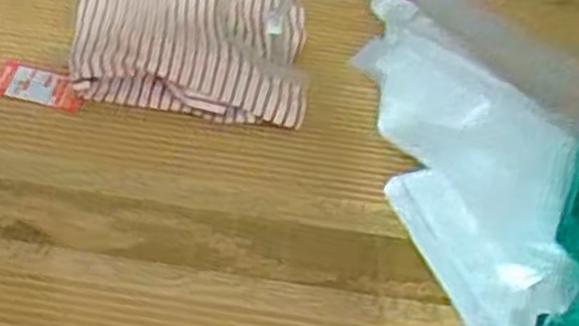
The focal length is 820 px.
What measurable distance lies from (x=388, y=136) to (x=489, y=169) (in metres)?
0.096

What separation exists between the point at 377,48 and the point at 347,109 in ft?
0.335

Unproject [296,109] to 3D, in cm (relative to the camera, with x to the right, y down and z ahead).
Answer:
(0.6, -5.2, 81.2)

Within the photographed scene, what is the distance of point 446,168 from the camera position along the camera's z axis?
2.610ft

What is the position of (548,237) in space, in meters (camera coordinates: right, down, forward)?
(0.215, 0.061, 0.743)

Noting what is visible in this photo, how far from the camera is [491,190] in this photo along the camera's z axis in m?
0.779

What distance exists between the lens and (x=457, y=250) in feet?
2.460

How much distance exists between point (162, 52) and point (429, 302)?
325mm

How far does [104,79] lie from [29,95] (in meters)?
0.087

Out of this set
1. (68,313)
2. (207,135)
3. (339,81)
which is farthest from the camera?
(339,81)

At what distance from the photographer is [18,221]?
2.197 feet

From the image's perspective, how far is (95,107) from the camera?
30.50 inches

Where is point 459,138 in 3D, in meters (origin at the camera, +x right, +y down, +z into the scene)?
(0.160, -0.024, 0.824)

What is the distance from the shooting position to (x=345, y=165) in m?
0.794

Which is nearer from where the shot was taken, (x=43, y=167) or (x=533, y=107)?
(x=43, y=167)

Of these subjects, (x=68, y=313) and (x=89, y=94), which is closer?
(x=68, y=313)

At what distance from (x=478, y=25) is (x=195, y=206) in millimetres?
432

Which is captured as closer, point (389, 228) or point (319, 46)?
point (389, 228)

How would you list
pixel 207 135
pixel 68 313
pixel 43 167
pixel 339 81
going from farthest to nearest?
1. pixel 339 81
2. pixel 207 135
3. pixel 43 167
4. pixel 68 313

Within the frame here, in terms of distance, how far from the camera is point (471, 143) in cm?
81.9

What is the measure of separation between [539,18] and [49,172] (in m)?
0.619

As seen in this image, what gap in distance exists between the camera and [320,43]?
3.058 feet

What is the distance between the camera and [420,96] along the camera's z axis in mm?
860
